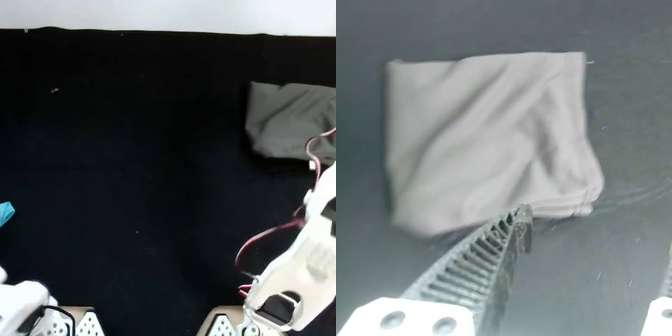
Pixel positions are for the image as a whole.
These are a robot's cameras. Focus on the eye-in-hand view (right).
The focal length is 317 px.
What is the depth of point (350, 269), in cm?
28.4
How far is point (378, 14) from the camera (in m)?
0.32
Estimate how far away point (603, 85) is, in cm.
34.0
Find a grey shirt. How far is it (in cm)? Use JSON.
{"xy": [488, 132], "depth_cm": 29.3}
